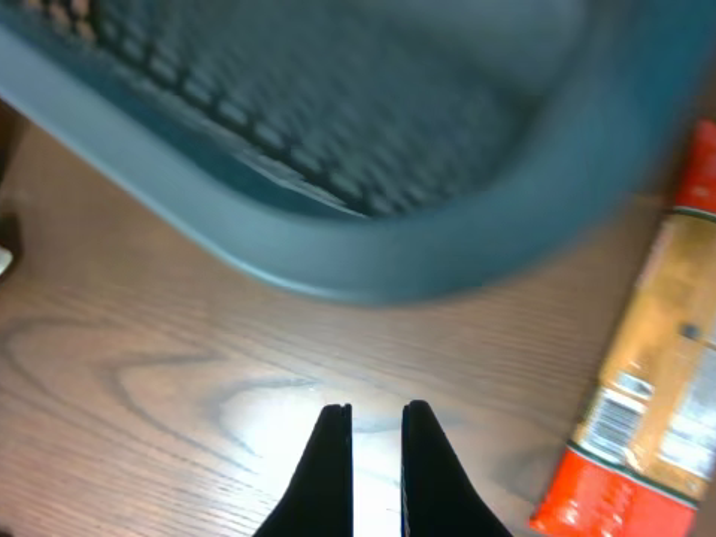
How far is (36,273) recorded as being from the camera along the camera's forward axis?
0.450 meters

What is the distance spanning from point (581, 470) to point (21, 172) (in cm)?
53.7

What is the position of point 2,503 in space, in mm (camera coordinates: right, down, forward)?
(-311, 206, 438)

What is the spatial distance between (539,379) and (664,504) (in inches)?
4.33

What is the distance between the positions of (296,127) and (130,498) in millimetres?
336

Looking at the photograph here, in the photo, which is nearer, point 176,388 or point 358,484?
point 358,484

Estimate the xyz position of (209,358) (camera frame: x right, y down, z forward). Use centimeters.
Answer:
(-12.3, 7.5, 40.9)

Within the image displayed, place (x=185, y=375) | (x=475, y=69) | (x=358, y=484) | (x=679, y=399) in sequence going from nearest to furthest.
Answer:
1. (x=679, y=399)
2. (x=475, y=69)
3. (x=358, y=484)
4. (x=185, y=375)

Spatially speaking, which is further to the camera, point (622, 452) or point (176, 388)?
point (176, 388)

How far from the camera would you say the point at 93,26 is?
410mm

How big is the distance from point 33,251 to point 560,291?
45.9 cm

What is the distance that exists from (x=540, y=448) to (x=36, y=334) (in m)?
0.439

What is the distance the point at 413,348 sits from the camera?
1.236ft

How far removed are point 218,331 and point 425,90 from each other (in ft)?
0.835

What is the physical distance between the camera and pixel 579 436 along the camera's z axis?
32.9 cm

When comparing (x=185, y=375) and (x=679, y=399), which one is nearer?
(x=679, y=399)

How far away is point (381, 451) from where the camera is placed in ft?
1.230

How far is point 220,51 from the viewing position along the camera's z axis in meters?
0.391

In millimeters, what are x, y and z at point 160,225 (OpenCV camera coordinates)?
(-171, -37, 429)

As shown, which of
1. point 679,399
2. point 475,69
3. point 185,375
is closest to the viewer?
point 679,399

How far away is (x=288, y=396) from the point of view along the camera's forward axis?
0.393 meters

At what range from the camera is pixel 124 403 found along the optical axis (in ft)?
1.382

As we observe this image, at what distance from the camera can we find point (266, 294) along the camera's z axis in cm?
40.4
